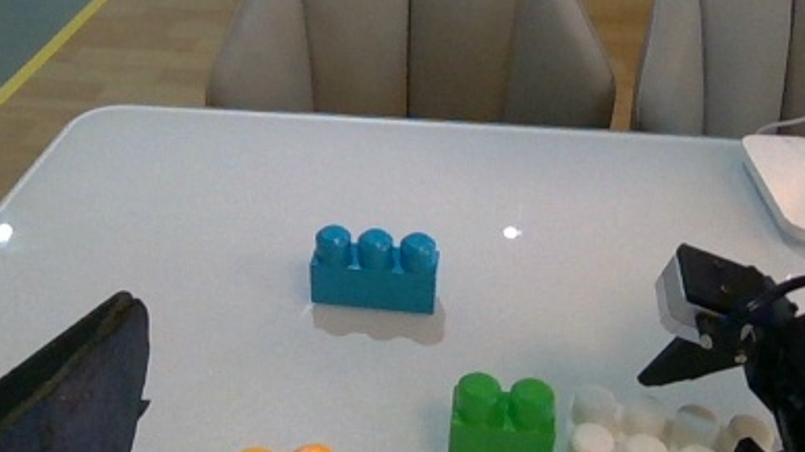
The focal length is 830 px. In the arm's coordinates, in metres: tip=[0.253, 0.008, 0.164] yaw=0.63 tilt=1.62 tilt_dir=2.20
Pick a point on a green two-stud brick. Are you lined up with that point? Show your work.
Green two-stud brick: at (505, 424)
Spot straight below the gripper: below the picture
Gap right in the picture ≈ 0.059 m
Gap up in the picture ≈ 0.279 m
Picture right, in the arm's axes = (cos(yaw), sin(yaw)) = (cos(0.63), sin(0.63)) = (0.808, 0.589)
Picture up, in the arm's axes = (-sin(yaw), cos(yaw)) = (-0.589, 0.808)
Move = gap right × picture right + gap up × picture up = 0.059 × (0.808, 0.589) + 0.279 × (-0.589, 0.808) = (-0.117, 0.260) m
Target = tip + move = (0.253, 0.008) + (-0.117, 0.260) = (0.136, 0.268) m
Distance to move = √((-0.117)² + 0.260²) = 0.285 m
Lined up (within 0.02 m)? 0.285 ≥ 0.02, so no
